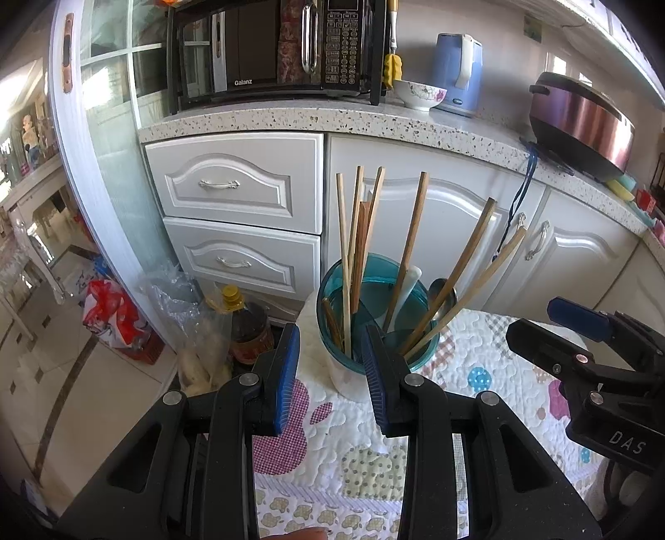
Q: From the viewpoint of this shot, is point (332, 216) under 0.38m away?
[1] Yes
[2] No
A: [2]
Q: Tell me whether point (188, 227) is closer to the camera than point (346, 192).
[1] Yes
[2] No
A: [2]
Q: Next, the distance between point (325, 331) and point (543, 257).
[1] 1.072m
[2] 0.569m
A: [2]
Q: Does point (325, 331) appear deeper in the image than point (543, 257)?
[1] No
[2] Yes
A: [1]
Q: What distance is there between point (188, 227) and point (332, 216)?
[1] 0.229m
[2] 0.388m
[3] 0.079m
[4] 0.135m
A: [2]
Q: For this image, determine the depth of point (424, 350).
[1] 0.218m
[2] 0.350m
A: [1]
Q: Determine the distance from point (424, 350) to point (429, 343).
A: 0.009m
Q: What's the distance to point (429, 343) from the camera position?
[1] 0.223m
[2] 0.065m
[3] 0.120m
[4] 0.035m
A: [1]
